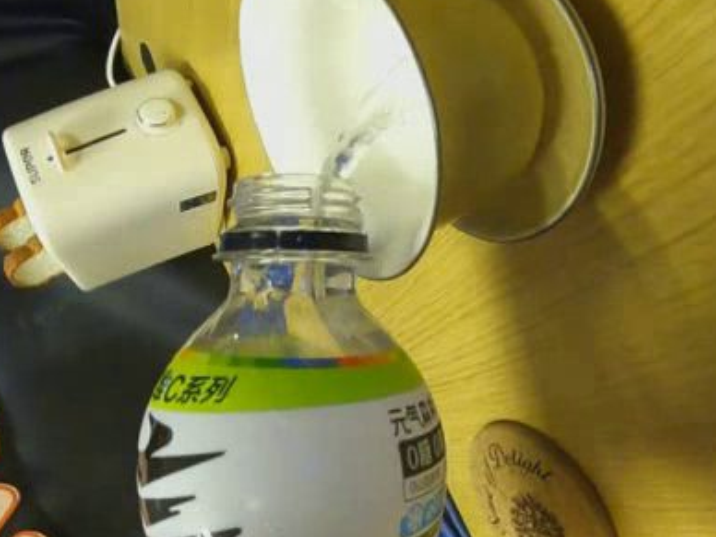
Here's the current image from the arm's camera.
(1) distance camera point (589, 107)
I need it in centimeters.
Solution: 11.8 cm.
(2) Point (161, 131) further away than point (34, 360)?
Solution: No.
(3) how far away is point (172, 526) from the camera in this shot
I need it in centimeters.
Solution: 8.2 cm.
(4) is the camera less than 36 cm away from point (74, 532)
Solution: No.
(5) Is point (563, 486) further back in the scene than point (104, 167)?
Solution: No.
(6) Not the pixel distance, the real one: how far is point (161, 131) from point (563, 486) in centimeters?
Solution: 36.7 cm.
